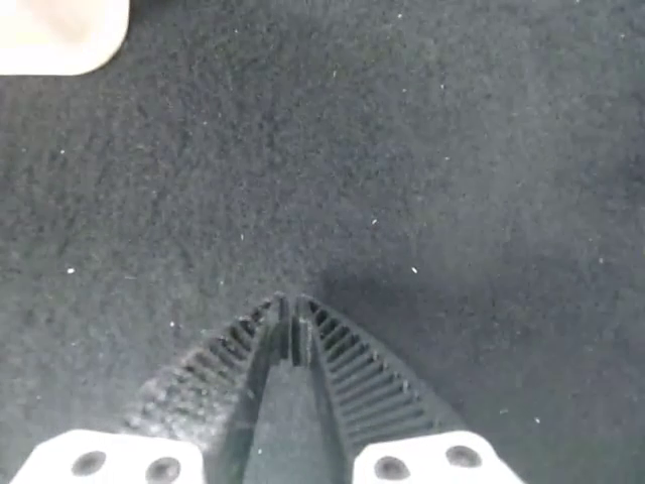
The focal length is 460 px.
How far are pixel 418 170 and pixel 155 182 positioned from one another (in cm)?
8.4

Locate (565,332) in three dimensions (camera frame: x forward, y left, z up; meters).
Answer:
(0.143, -0.078, -0.030)

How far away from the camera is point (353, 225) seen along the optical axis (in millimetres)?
139

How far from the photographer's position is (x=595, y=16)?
0.470ft

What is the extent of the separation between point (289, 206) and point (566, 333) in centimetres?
9.5

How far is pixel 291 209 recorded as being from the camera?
0.473 ft

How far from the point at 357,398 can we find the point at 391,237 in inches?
2.32

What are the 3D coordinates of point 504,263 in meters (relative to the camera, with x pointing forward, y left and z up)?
(0.144, -0.059, -0.008)

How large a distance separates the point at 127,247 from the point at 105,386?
0.141ft

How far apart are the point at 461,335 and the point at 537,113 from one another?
0.243 ft

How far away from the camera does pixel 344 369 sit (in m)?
0.099

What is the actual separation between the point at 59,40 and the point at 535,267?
0.167 meters

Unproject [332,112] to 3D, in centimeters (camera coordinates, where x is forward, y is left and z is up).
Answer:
(14.7, -0.5, 4.0)

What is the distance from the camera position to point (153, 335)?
0.453ft

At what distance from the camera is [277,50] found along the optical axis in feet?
0.486

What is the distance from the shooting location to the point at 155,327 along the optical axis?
0.138 metres

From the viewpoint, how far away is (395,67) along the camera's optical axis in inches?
5.79

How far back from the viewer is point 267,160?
0.147 meters
